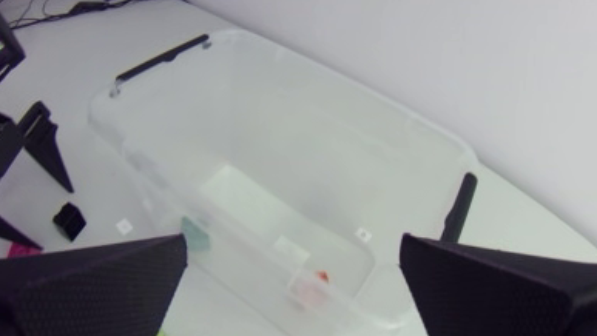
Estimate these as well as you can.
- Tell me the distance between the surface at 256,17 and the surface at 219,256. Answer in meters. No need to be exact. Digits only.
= 0.59
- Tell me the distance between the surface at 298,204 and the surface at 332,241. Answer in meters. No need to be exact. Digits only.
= 0.06
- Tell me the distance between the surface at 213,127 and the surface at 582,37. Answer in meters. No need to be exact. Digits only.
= 0.51
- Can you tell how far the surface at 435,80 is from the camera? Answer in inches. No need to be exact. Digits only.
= 21
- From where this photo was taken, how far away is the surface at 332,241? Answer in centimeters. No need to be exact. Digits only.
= 40
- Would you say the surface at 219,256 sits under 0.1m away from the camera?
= No
